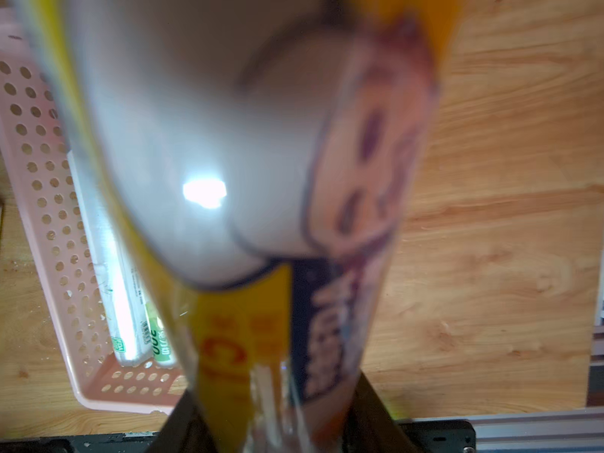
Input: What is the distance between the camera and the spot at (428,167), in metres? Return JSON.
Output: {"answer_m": 0.266}
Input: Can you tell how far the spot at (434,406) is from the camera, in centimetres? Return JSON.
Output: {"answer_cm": 34.3}
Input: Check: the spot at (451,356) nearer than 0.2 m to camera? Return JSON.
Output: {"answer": false}
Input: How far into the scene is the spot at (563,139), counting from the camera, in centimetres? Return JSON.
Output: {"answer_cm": 25.6}
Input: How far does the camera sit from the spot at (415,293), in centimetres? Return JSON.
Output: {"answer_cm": 30.3}
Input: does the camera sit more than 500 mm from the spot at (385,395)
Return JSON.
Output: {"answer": false}
